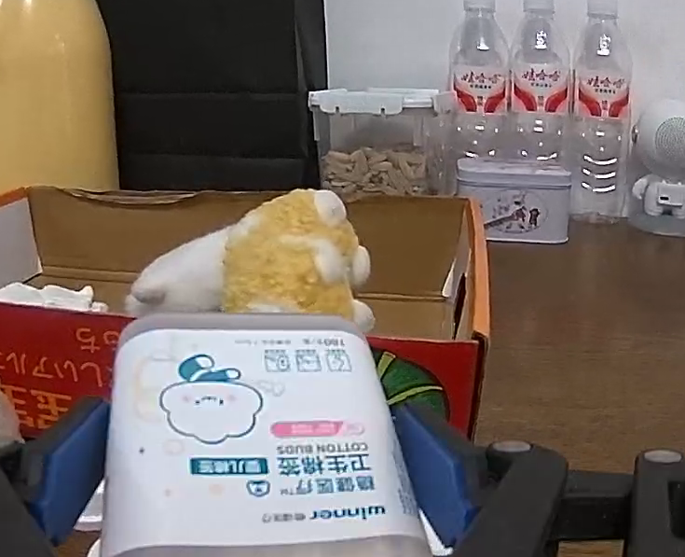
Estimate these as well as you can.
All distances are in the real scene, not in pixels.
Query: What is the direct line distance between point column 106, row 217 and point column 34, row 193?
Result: 63 mm
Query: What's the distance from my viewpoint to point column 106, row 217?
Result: 472 mm
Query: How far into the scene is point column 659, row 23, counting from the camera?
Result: 633 mm
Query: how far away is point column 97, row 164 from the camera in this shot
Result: 586 mm
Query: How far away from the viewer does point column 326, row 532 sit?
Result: 101 mm
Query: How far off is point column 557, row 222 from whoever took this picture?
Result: 591 mm
